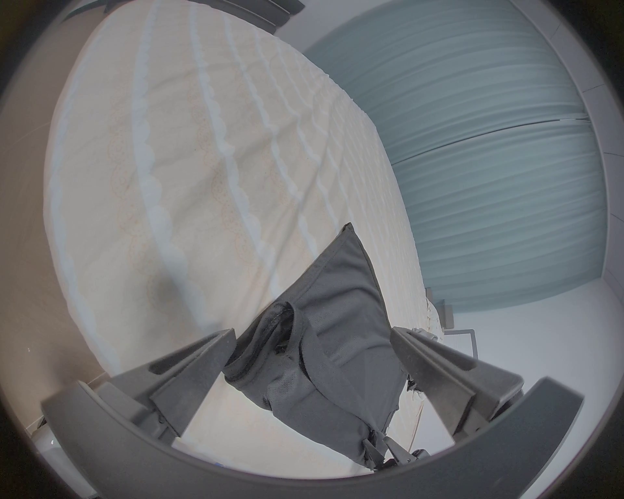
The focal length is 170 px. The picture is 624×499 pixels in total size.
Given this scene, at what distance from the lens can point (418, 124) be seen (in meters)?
1.089

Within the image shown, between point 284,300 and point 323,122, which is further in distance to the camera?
point 323,122

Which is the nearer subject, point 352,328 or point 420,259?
point 352,328

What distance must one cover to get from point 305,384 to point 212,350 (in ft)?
0.476

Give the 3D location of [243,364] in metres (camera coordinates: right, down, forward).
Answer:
(-0.054, 0.093, 0.115)

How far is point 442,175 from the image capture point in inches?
45.84

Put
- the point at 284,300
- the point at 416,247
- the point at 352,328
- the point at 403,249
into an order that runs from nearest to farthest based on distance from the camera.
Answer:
the point at 284,300 → the point at 352,328 → the point at 403,249 → the point at 416,247

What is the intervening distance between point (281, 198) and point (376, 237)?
0.319 m

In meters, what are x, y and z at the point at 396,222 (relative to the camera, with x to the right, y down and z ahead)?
(0.389, -0.126, 0.718)

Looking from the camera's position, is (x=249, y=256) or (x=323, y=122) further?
(x=323, y=122)

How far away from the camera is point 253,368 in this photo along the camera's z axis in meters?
0.117

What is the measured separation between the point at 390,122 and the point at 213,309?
1789mm

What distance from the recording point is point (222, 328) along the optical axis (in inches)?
4.57

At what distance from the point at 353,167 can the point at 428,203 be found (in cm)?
133.7

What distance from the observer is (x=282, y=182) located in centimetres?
19.8

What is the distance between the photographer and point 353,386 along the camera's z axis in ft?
0.759

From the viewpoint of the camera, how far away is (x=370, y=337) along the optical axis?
297 millimetres

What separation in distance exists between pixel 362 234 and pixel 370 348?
0.779 feet

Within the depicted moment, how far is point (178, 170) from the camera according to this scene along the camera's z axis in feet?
0.344

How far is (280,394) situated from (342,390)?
128 millimetres

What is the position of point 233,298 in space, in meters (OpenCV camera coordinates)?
(-0.064, 0.040, 0.129)

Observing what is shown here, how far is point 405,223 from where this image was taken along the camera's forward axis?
95.7 centimetres

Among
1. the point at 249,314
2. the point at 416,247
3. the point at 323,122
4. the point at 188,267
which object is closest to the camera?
the point at 188,267
